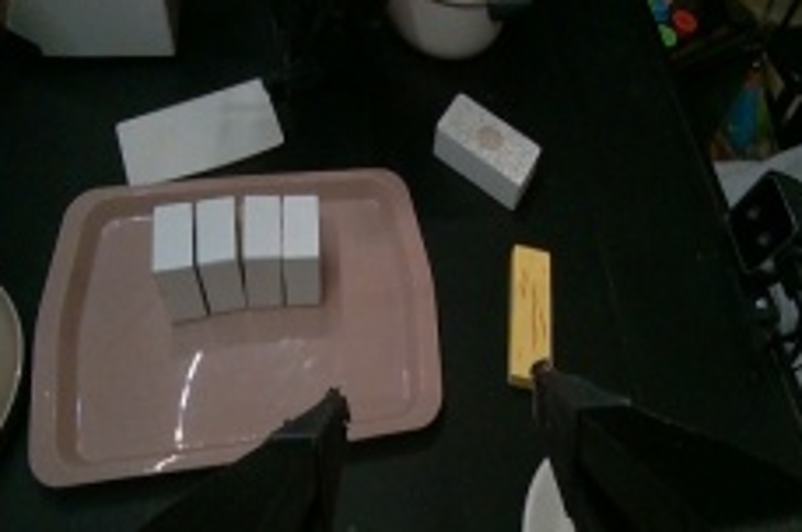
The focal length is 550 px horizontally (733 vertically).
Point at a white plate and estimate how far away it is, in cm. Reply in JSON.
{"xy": [5, 376], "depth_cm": 29.6}
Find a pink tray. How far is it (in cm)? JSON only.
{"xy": [120, 390], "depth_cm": 31.0}
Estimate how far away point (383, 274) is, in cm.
36.4
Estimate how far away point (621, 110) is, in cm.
47.0
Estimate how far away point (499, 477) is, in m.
0.320
